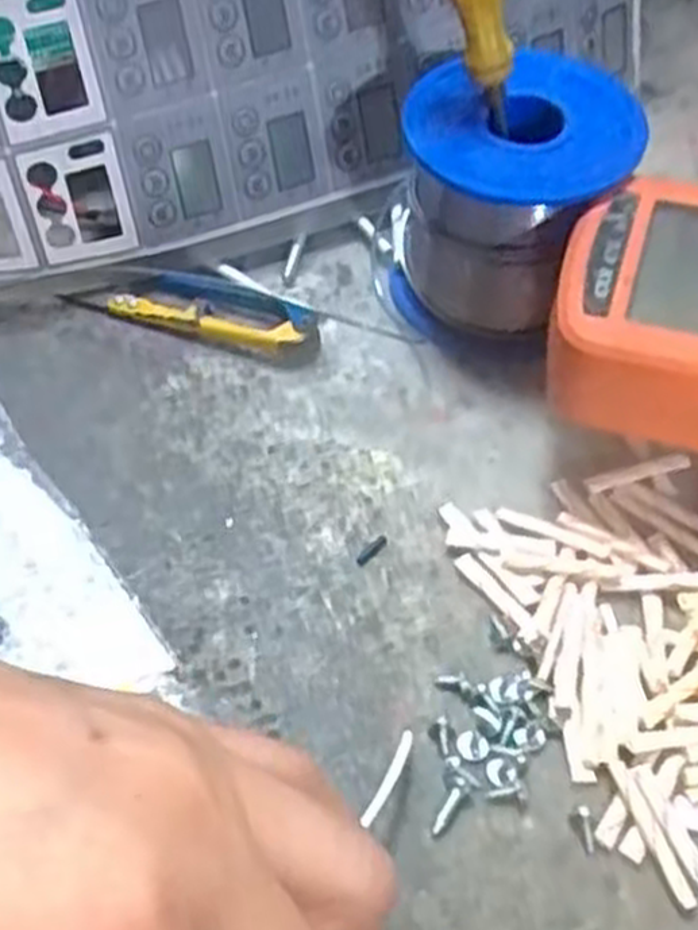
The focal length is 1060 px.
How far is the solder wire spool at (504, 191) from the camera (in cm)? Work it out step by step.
Endpoints: (523, 46), (523, 335)
Real span ≈ 8.7 cm
Span in the image = 335 − 46 = 289 px
Distance from the camera = focal length × real span / span in the image = 1060 × 8.7 / 289 = 31.9 cm
